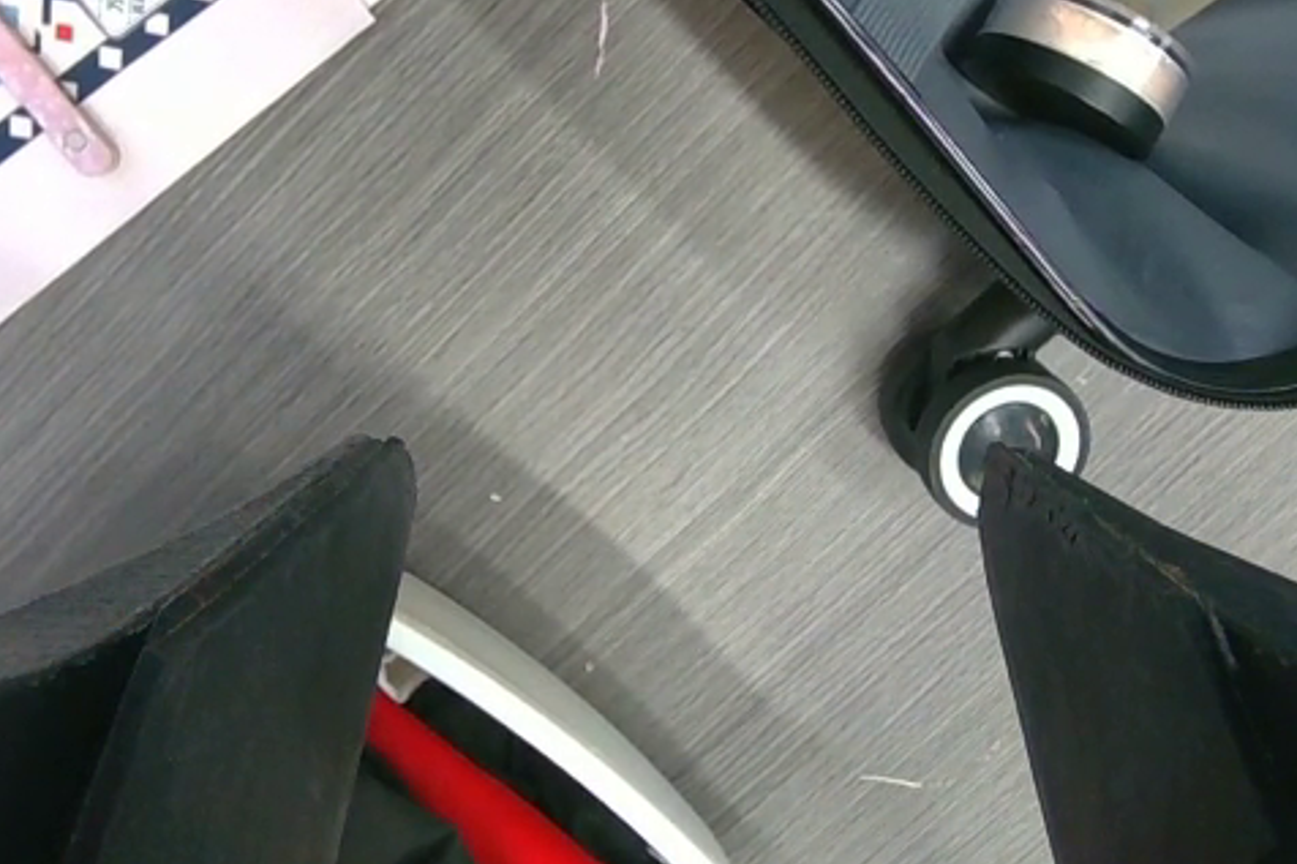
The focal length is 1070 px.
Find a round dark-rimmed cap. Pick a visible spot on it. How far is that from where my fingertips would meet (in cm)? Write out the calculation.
Where the fingertips would meet: pixel (692, 459), depth ≈ 14.9 cm
Round dark-rimmed cap: pixel (1083, 64), depth ≈ 29.6 cm
Forward = object depth − fingertip depth = 29.6 − 14.9 = 14.7 cm
Right of the fingertips ≈ 10.5 cm
Down from the fingertips ≈ -9.1 cm
Distance = √(forward² + right² + down²) = √(14.7² + 10.5² + (-9.1)²) = 20.2 cm
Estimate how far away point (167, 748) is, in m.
0.08
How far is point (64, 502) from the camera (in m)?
0.36
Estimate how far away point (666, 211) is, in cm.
35.4
